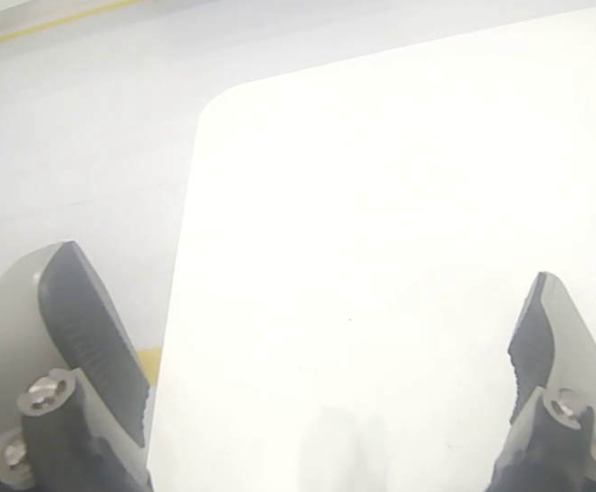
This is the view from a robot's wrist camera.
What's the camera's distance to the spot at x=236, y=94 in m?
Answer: roughly 0.48 meters
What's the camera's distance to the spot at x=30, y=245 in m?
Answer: roughly 1.60 meters
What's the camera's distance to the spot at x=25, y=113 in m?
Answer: roughly 2.19 meters
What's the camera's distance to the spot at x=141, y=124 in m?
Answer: roughly 1.86 meters
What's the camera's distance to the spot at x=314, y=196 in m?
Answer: roughly 0.36 meters
